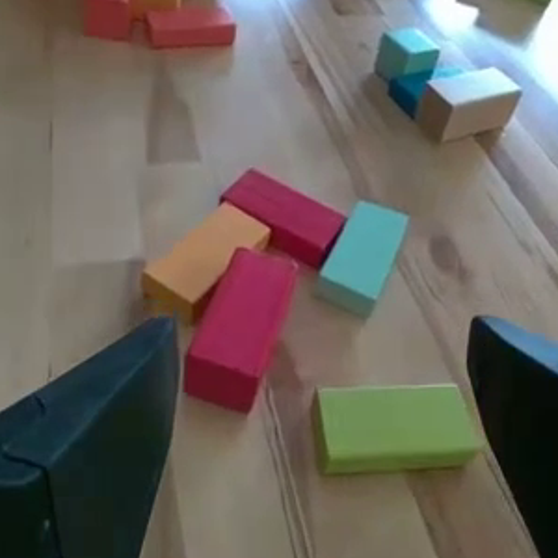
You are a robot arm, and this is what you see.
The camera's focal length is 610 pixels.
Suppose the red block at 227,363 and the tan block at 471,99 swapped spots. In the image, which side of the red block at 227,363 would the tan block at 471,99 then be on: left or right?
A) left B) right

A

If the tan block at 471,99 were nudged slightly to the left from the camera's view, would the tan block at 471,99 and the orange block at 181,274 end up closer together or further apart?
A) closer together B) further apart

A

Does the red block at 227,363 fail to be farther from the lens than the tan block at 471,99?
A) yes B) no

A

